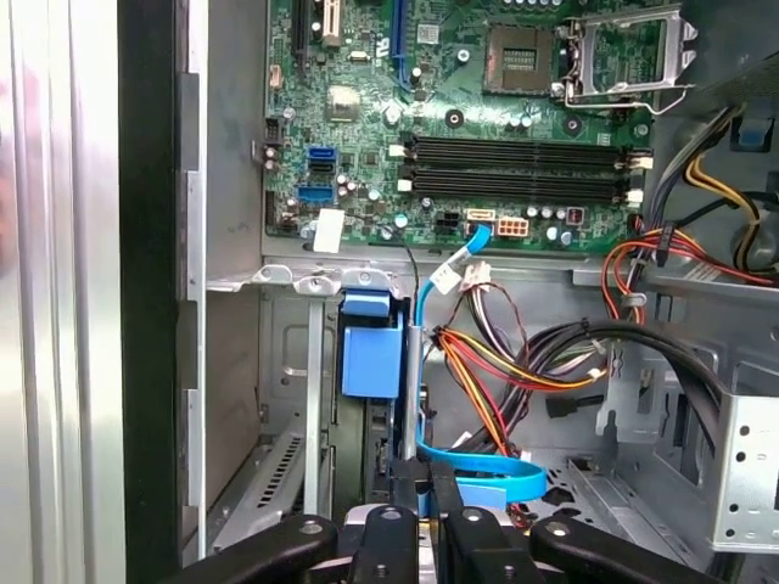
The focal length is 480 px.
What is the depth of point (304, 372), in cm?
34.3
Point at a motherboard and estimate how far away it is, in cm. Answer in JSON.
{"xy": [418, 118], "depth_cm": 30.9}
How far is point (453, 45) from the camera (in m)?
0.30
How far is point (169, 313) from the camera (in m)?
0.17
